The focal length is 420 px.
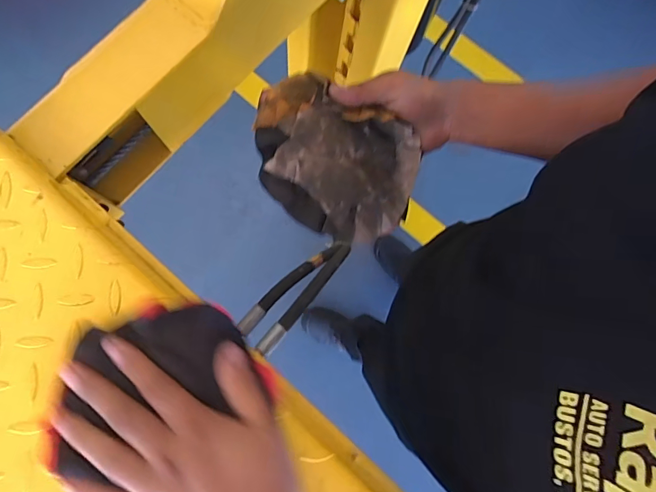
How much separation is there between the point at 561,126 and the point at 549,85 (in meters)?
0.043

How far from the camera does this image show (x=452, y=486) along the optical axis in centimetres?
55.7

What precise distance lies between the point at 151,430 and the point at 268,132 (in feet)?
0.803

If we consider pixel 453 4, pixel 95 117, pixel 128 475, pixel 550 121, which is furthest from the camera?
pixel 453 4

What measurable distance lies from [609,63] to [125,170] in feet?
6.860

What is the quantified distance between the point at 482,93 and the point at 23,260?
430mm

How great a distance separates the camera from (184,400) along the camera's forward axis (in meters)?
0.295

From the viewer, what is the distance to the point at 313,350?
1354mm

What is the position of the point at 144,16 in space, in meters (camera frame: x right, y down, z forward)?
(-0.194, -0.243, 0.414)

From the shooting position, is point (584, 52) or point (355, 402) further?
point (584, 52)

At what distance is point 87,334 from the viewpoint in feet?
0.991

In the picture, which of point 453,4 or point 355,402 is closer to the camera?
point 453,4

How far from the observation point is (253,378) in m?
0.304

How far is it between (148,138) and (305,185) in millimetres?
253

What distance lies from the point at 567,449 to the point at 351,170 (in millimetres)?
249

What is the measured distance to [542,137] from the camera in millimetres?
439

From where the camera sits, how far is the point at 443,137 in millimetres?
428

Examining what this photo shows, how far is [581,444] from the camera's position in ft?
0.686

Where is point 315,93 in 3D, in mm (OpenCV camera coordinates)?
(-13, -142, 380)

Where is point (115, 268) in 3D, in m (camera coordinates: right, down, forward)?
(-0.167, 0.016, 0.322)

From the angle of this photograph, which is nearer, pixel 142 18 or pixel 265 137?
pixel 265 137

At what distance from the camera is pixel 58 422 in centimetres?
29.4

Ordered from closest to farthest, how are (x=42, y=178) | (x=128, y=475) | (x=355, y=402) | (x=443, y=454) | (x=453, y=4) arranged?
(x=128, y=475), (x=42, y=178), (x=443, y=454), (x=453, y=4), (x=355, y=402)
